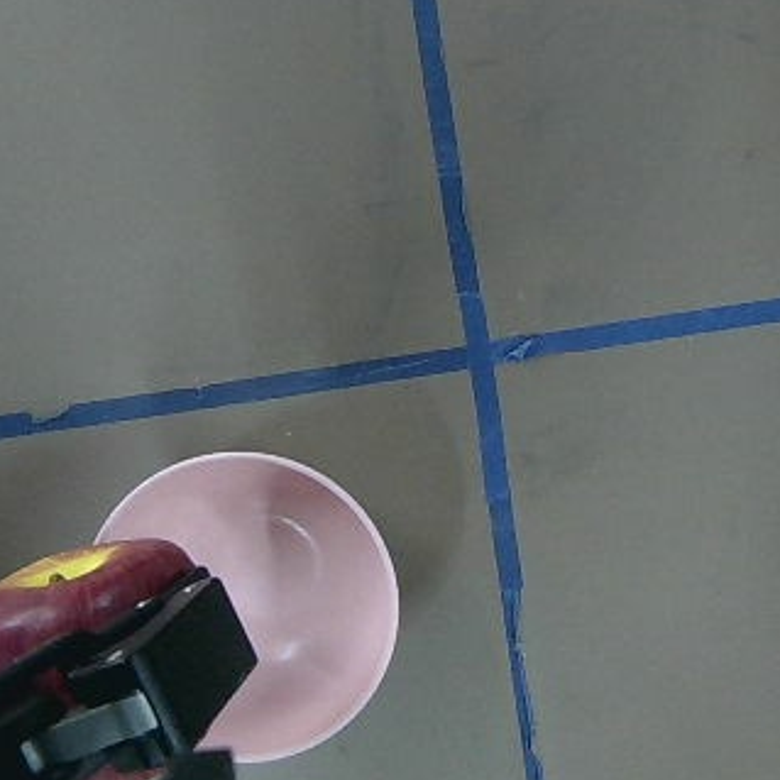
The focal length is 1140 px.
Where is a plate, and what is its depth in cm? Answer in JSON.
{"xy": [299, 558], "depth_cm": 47.8}
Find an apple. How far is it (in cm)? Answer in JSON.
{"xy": [72, 590], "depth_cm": 32.4}
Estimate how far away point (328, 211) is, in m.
0.466
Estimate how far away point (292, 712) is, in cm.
45.4
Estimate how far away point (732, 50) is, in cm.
46.2
